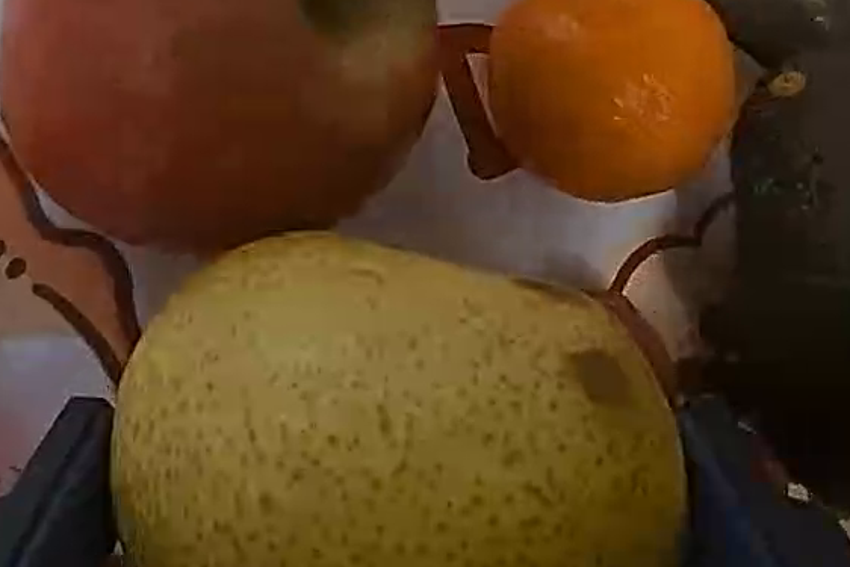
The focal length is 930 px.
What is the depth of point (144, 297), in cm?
14.9
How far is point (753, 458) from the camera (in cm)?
9.5
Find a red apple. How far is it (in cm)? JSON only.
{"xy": [223, 8], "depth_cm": 10.6}
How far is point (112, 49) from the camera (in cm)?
10.5
